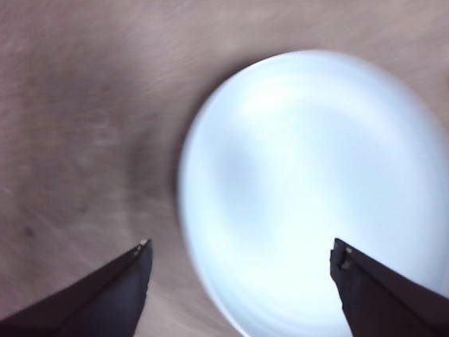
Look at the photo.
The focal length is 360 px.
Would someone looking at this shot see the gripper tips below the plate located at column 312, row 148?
yes

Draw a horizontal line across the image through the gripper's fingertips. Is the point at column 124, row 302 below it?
yes

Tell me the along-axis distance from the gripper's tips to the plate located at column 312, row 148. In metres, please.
0.121

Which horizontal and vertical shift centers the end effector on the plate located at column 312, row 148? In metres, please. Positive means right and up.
[0.048, 0.006]

